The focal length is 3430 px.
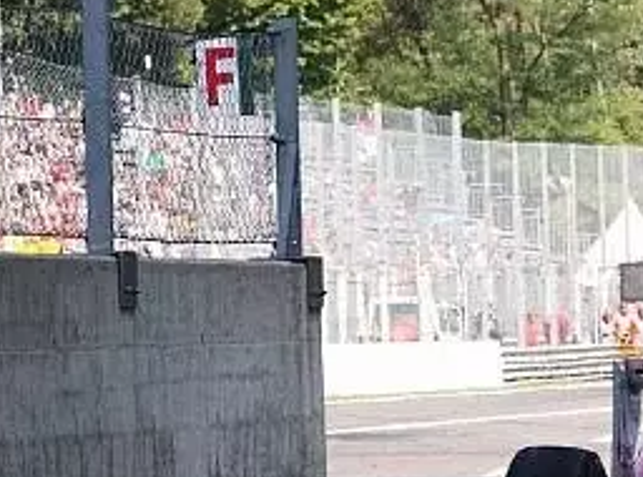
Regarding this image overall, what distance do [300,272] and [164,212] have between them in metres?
1.91

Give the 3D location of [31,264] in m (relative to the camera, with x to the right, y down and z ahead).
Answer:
(-1.70, 0.15, 20.11)

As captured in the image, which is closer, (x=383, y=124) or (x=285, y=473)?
(x=285, y=473)

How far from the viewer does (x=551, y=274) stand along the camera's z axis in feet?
222

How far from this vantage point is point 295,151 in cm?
2385

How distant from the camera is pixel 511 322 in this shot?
216 ft

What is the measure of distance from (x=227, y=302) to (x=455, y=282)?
40.3 metres

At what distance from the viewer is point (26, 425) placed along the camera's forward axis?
1992cm

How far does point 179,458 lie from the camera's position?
2189cm

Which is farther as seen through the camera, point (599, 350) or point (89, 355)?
point (599, 350)

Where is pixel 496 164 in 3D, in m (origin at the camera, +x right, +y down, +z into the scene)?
(3.27, -1.39, 64.30)

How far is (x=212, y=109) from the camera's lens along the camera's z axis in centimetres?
2280

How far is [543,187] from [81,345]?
46517 millimetres

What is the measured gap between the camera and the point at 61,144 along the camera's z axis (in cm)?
2085

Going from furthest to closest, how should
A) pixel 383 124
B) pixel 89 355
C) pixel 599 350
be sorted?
pixel 599 350, pixel 383 124, pixel 89 355

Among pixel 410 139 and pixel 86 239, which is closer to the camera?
pixel 86 239

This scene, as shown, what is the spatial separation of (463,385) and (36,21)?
1624 inches

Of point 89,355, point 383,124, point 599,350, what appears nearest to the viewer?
point 89,355

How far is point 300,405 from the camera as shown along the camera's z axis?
78.0 ft

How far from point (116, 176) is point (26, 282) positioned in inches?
64.0

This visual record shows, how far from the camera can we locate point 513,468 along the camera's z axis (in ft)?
55.1

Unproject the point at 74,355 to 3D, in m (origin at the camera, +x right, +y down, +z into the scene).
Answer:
(-1.48, 0.70, 20.59)

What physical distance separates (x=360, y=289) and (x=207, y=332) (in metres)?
36.3
